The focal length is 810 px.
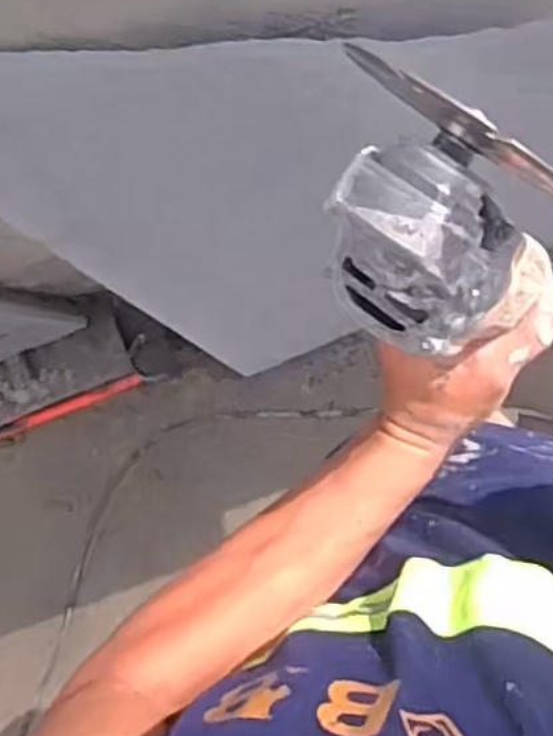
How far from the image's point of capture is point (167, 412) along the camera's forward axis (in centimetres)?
145.7

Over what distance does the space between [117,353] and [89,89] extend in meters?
0.835

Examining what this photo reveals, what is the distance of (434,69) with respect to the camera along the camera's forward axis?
2.426ft

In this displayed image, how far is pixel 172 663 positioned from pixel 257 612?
46 millimetres

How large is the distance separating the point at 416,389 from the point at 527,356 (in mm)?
62

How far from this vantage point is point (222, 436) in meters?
1.437

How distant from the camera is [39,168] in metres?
0.750

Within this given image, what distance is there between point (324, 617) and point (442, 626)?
0.060 m

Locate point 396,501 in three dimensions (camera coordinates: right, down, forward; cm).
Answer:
(6.8, 7.3, 45.4)

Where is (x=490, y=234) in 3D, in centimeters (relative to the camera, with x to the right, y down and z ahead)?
(8.6, -5.4, 31.1)

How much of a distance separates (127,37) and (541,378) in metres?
0.910

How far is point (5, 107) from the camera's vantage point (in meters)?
0.672

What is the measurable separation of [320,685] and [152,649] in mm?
154

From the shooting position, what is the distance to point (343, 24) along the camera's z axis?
2.442ft

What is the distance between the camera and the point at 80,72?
0.661 metres

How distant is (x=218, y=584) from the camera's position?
43.6cm

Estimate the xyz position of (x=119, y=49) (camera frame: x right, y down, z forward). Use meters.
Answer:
(-0.125, -0.260, 0.650)

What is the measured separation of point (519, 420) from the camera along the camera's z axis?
131.5 cm
